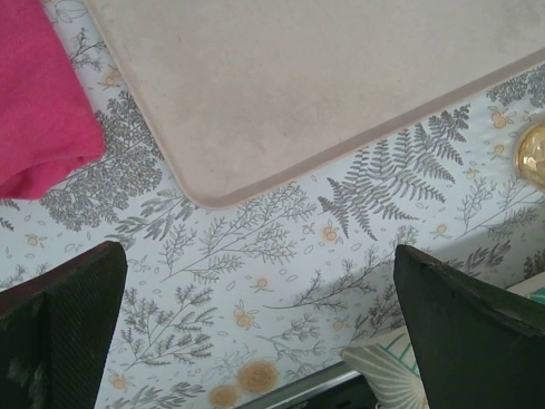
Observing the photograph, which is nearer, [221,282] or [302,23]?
[302,23]

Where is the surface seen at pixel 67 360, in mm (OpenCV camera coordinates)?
(-49, 38, 103)

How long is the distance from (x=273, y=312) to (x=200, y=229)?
0.361 feet

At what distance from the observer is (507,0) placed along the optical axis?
368mm

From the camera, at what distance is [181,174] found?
0.374 m

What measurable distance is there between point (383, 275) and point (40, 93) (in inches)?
13.28

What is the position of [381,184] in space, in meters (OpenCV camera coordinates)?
(0.099, -0.018, 0.402)

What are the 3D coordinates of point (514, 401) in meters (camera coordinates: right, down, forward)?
(0.044, 0.036, 0.082)

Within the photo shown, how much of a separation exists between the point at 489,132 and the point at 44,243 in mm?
414

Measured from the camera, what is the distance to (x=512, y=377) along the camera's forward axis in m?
0.082

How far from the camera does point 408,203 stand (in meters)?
0.410

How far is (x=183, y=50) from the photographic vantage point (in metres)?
0.349

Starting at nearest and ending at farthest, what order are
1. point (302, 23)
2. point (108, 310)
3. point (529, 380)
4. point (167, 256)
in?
point (529, 380), point (108, 310), point (302, 23), point (167, 256)

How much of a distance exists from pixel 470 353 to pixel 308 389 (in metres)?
0.384

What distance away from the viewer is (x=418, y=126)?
391 mm

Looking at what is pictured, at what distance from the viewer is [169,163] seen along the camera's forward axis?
0.362 m

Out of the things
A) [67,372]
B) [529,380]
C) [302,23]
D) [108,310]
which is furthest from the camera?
[302,23]

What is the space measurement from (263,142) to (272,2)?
112 millimetres

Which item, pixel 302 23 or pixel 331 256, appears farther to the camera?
pixel 331 256

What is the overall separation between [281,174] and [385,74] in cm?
12.3

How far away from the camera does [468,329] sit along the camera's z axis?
9.8cm

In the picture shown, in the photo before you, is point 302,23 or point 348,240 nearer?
point 302,23

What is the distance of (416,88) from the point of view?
379 mm
